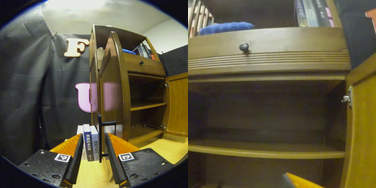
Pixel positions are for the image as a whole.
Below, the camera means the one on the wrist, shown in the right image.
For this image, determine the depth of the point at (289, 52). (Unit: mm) 483 mm or so.
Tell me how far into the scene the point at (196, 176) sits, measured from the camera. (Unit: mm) Its depth is about 669 mm.
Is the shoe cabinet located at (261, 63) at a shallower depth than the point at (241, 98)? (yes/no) yes
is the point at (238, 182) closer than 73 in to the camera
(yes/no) yes
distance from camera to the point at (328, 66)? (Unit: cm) I'd say 46.9 cm.
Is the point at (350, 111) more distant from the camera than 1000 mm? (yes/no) no
